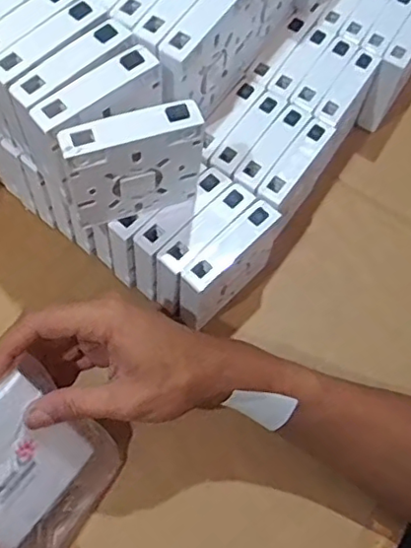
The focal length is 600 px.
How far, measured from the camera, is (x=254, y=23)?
46.0 cm

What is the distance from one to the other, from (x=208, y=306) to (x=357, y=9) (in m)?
0.293

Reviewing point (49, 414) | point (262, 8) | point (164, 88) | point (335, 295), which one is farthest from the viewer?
point (335, 295)

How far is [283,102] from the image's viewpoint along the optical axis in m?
0.482

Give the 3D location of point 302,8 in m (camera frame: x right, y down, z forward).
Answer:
(0.083, -0.228, 0.520)

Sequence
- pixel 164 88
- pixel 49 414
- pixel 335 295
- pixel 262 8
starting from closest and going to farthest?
pixel 49 414
pixel 164 88
pixel 262 8
pixel 335 295

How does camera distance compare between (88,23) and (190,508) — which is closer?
(88,23)

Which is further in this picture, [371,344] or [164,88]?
[371,344]

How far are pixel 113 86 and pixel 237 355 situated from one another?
183 mm

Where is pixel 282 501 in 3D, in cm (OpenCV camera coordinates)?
(5.5, 16.4, 43.7)

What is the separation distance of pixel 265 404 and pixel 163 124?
0.184 meters

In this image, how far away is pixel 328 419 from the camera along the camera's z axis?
39.4 cm

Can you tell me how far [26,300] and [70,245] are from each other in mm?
59

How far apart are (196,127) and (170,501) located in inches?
10.23

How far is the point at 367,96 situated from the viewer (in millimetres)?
542

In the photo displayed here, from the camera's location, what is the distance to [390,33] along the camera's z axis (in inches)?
20.37

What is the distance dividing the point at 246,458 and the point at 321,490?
0.194 ft

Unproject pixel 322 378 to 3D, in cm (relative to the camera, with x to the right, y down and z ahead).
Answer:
(7.6, 6.8, 39.7)

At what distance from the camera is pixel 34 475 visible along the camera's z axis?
0.371m

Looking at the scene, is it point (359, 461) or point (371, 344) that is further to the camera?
point (371, 344)

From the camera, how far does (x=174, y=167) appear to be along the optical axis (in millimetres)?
394

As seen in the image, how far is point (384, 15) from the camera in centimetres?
52.8

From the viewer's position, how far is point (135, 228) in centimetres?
42.4
